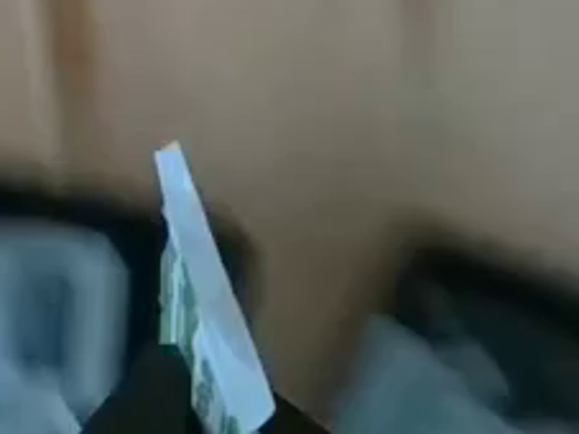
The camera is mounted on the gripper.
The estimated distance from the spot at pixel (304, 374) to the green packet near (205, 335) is 16.5 cm.
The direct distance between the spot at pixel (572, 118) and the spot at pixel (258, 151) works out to 8.4 cm.
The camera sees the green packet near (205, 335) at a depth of 9.0 cm.
